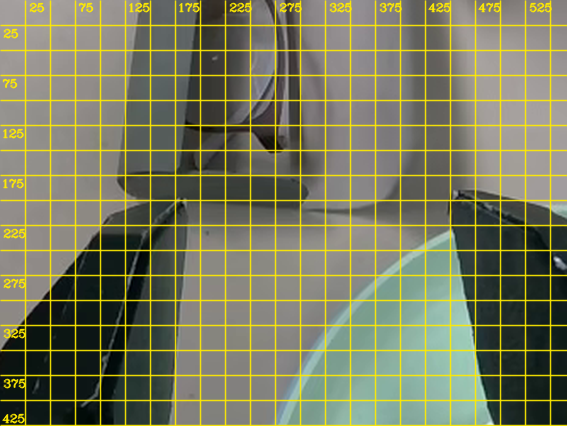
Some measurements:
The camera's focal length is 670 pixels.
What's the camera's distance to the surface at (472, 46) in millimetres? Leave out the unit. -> 240
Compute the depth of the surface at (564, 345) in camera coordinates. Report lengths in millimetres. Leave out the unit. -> 74
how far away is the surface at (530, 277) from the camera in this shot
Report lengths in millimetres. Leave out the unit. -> 81
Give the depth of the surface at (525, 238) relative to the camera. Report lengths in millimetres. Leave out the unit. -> 82
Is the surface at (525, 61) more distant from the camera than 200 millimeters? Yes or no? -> yes
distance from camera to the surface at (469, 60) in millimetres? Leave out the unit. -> 238
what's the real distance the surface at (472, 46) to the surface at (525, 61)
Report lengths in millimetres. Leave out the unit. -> 21
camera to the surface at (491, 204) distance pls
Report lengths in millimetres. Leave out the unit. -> 94
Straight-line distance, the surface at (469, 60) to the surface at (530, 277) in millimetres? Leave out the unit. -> 173
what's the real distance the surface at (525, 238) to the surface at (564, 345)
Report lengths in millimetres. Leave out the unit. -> 14
